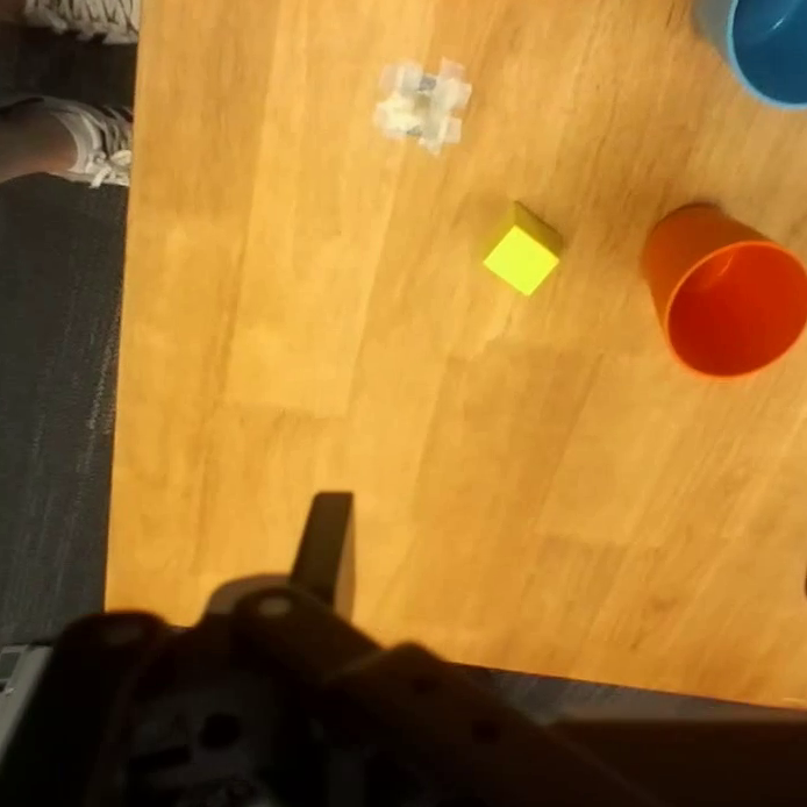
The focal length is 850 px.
<question>Depth comparison between the orange-red cup located at column 726, row 297 and the blue cup located at column 806, row 47: which is farther?</question>
<answer>The orange-red cup</answer>
<question>what is distance of the small yellow cube to the camera
[millimeters]</question>
<answer>470 millimeters</answer>
<question>Teleop here, how wide is the small yellow cube so I can set the jaws? [millimeters]</question>
<answer>36 millimeters</answer>
